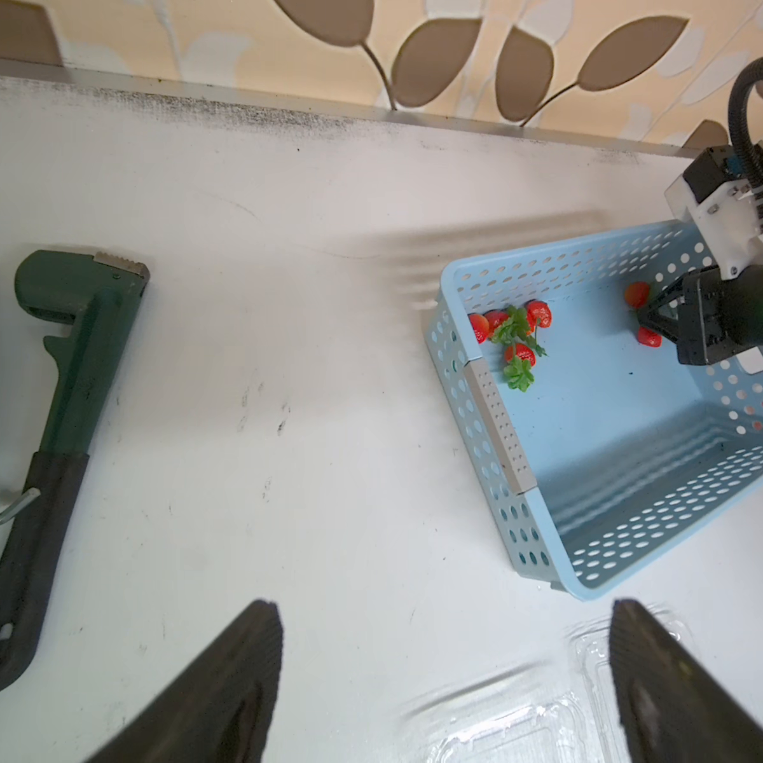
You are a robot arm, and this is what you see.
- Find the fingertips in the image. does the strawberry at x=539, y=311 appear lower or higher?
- Higher.
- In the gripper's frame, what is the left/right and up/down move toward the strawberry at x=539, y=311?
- 8.1 cm to the right, 3.0 cm down.
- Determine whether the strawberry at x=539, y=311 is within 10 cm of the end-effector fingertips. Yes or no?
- No.
